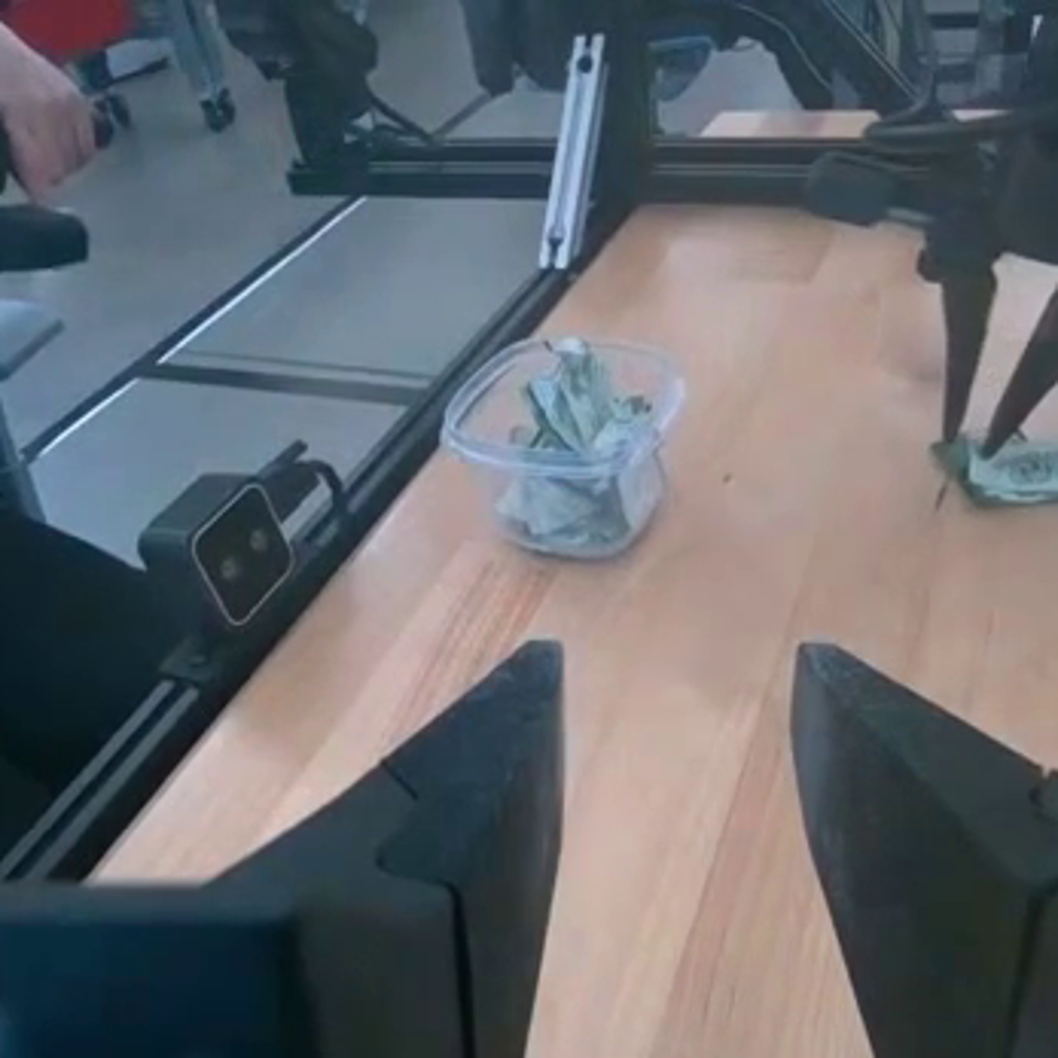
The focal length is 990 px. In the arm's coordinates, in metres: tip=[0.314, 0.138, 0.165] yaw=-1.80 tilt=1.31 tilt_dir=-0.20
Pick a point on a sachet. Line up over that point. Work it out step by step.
Sachet: at (1038, 474)
Spot straight below the gripper: below the image
Gap right in the image ≈ 0.157 m
Gap up in the image ≈ 0.265 m
Image right, in the arm's axes = (cos(yaw), sin(yaw)) = (cos(-1.80), sin(-1.80)) = (-0.227, -0.974)
Image up, in the arm's axes = (-sin(yaw), cos(yaw)) = (0.974, -0.227)
Move = gap right × image right + gap up × image up = 0.157 × (-0.227, -0.974) + 0.265 × (0.974, -0.227) = (0.222, -0.213) m
Goal = tip + move = (0.314, 0.138) + (0.222, -0.213) = (0.536, -0.075) m
Length of the move = √(0.222² + (-0.213)²) = 0.308 m
Lined up already (within 0.02 m)? 0.308 ≥ 0.02, so no
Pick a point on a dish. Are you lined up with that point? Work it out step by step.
Dish: at (565, 449)
Spot straight below the gripper: below the image
Gap right in the image ≈ -0.031 m
Gap up in the image ≈ 0.253 m
Image right, in the arm's axes = (cos(yaw), sin(yaw)) = (cos(-1.80), sin(-1.80)) = (-0.227, -0.974)
Image up, in the arm's axes = (-sin(yaw), cos(yaw)) = (0.974, -0.227)
Move = gap right × image right + gap up × image up = -0.031 × (-0.227, -0.974) + 0.253 × (0.974, -0.227) = (0.253, -0.027) m
Goal = tip + move = (0.314, 0.138) + (0.253, -0.027) = (0.567, 0.111) m
Length of the move = √(0.253² + (-0.027)²) = 0.254 m
Lined up (within 0.02 m)? 0.254 ≥ 0.02, so no
